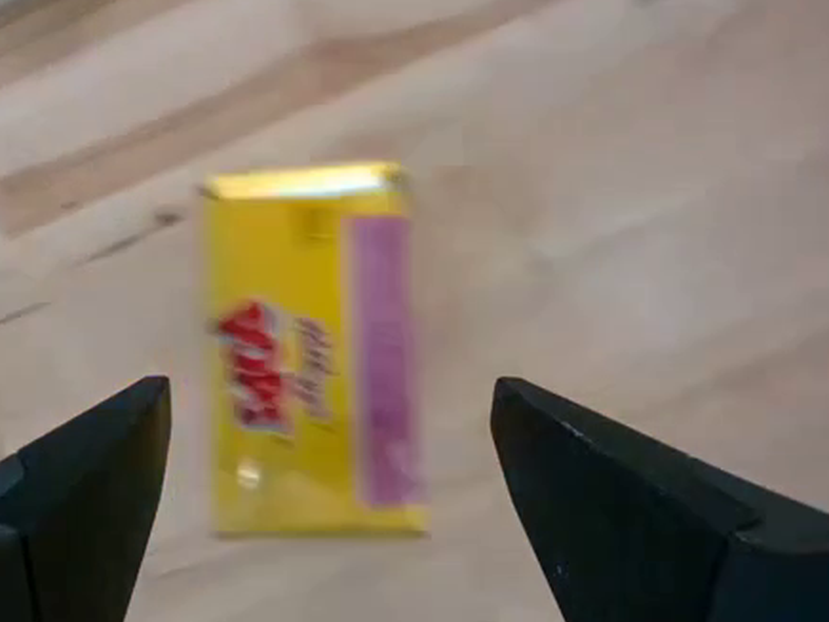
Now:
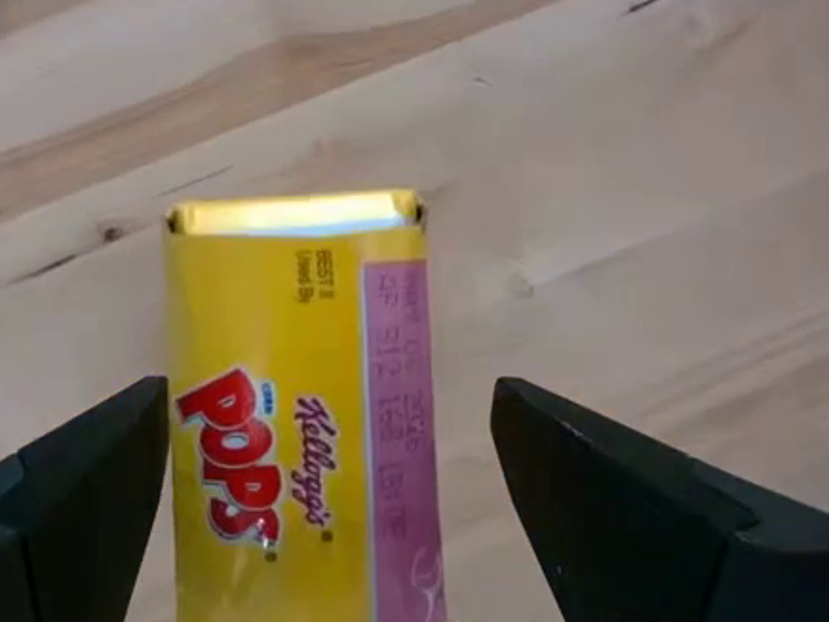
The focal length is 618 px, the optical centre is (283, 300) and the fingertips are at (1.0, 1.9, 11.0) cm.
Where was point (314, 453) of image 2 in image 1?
[315, 363]
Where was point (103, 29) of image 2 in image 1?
[162, 40]
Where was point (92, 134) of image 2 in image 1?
[152, 132]
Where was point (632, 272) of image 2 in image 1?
[637, 249]
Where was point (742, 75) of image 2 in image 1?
[747, 58]
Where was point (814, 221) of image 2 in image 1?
[816, 200]
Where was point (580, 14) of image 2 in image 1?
[591, 7]
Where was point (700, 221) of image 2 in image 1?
[701, 199]
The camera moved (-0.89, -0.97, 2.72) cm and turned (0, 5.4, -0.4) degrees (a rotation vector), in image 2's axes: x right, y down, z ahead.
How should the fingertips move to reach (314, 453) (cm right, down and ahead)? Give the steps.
In image 1: (315, 363)
Lens distortion: small
Without the rotation = (315, 363) rotated by (0, -5.4, 0.4) degrees = (256, 363)
Parallax in y = 363 - 453 = -90 px
Pixels from centre = 363 - 300 = 63 px
Depth = (focal length * move down - pixels from centre * move ahead) / parallax = (618 * (-0.97) - 63 * 2.72) / (-90) = (-599.46 - 171.36) / (-90) = -770.82 / (-90) = 8.6 cm
Right of the camera = (x - centre x) * depth / focal length = (314 - 283) * 8.6 / 618 = 0.4 cm
Down from the camera = (y - centre y) * depth / focal length = (453 - 300) * 8.6 / 618 = 2.1 cm
From the fingertips = (right, down, depth) - fingertips = (0.4, 2.1, 8.6) - (1.0, 1.9, 11.0) = (-0.6, 0.2, -2.4) cm
Between the fingers? yes
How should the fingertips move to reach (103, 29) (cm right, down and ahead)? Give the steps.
In image 1: (162, 40)
Lens distortion: small
Without the rotation = (162, 40) rotated by (0, -5.4, 0.4) degrees = (102, 33)
Parallax in y = 33 - 29 = 4 px, too small to triangulate
Depth ≈ 20.7 cm
Right of the camera = (x - centre x) * depth / focal length = (103 - 283) * 20.7 / 618 = -6.0 cm
Down from the camera = (y - centre y) * depth / focal length = (29 - 300) * 20.7 / 618 = -9.1 cm
From the fingertips = (right, down, depth) - fingertips = (-6.0, -9.1, 20.7) - (1.0, 1.9, 11.0) = (-7.0, -11.0, 9.7) cm
Between the fingers? no
